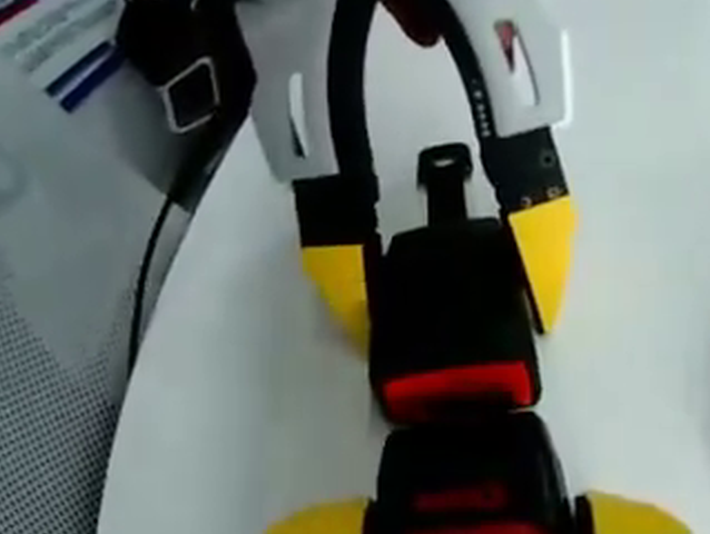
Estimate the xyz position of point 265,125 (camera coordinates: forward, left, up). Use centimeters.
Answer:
(14.4, 3.0, 4.5)

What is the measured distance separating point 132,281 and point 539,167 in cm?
23.3

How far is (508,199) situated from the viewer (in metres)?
0.14

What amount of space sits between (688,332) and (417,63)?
0.31 m

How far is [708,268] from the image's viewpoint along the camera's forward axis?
0.15 m

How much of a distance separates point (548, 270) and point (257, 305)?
0.441ft

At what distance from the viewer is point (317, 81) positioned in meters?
0.13

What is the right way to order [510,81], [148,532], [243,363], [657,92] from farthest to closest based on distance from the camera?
[657,92], [243,363], [148,532], [510,81]

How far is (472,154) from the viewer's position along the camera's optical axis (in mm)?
244

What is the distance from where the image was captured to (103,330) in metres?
0.24

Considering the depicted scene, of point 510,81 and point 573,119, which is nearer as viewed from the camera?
point 510,81

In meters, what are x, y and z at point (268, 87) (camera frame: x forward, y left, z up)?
(0.137, 0.029, 0.055)

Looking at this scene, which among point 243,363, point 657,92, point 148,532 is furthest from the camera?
point 657,92

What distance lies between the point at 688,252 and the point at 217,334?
213 mm

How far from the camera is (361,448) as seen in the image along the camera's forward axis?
0.15 metres

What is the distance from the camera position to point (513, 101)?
0.415 ft

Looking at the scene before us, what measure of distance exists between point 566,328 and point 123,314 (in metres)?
0.23

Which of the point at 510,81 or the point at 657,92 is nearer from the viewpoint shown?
the point at 510,81

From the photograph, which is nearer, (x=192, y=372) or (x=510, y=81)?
(x=510, y=81)

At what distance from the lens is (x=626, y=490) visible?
4.29 inches

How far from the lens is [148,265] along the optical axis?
0.27 metres

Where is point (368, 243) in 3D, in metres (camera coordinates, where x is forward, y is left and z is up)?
(0.155, -0.004, 0.008)

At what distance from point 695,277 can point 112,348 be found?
0.29 metres
